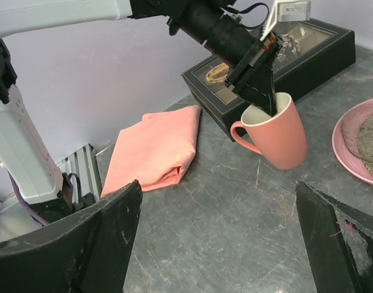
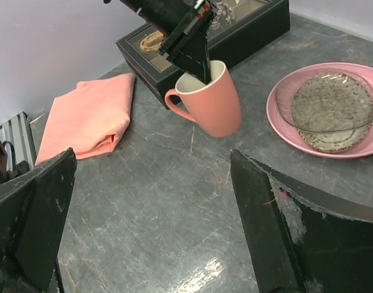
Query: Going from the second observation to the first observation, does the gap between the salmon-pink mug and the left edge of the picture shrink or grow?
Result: Grow.
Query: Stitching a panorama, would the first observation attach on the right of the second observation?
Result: No.
